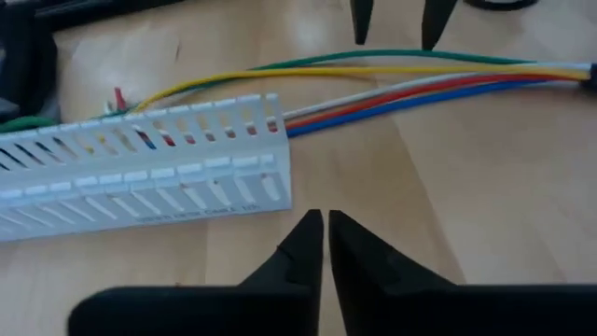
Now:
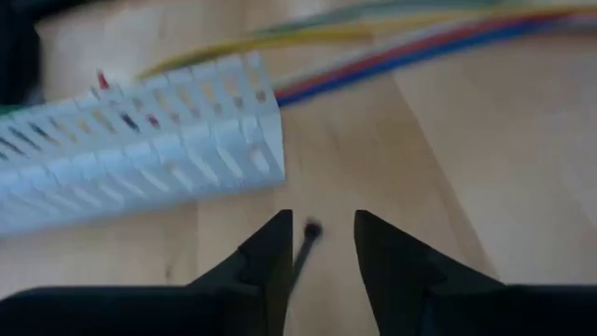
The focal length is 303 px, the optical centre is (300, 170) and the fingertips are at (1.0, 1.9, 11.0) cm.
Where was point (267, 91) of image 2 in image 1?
[279, 123]
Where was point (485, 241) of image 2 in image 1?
[465, 268]
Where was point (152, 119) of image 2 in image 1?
[168, 139]
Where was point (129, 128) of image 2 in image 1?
[146, 146]
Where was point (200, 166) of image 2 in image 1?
[213, 189]
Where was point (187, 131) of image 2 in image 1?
[202, 153]
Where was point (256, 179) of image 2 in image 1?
[265, 205]
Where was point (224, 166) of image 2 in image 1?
[236, 190]
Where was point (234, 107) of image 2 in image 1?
[247, 135]
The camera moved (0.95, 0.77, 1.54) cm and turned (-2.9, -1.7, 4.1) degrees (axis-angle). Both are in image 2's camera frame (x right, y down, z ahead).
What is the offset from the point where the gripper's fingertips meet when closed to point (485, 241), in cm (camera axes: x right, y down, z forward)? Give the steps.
Match in image 1: (465, 268)
Lens distortion: small
Corrected for the turn = (465, 268) rotated by (2.9, 1.7, -4.1) degrees = (481, 241)
Disparity in x = 481 - 485 = -4 px, too small to triangulate
Depth by eye ~ 12.5 cm
Right of the camera = (x - centre x) * depth / focal length = (485 - 300) * 12.5 / 303 = 7.6 cm
Down from the camera = (y - centre y) * depth / focal length = (241 - 170) * 12.5 / 303 = 2.9 cm
From the fingertips = (right, down, depth) - fingertips = (7.6, 2.9, 12.5) - (1.0, 1.9, 11.0) = (6.6, 1.0, 1.5) cm
Would the fingertips close on that exact spot? no
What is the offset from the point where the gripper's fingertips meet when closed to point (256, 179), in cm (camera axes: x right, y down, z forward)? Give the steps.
Match in image 1: (265, 205)
Lens distortion: small
Corrected for the turn = (265, 205) rotated by (2.9, 1.7, -4.1) degrees = (276, 192)
Disparity in x = 276 - 256 = 20 px
Pixels from centre = 276 - 300 = -24 px
Depth = (focal length * move right - pixels from centre * move ahead) / disparity = (303 * 0.95 - (-24) * 1.54) / 20 = (287.85 - (-36.96)) / 20 = 324.81 / 20 = 16.2 cm
Right of the camera = (x - centre x) * depth / focal length = (256 - 300) * 16.2 / 303 = -2.4 cm
Down from the camera = (y - centre y) * depth / focal length = (179 - 170) * 16.2 / 303 = 0.5 cm
From the fingertips = (right, down, depth) - fingertips = (-2.4, 0.5, 16.2) - (1.0, 1.9, 11.0) = (-3.4, -1.4, 5.2) cm
Would the fingertips close on that exact spot? no
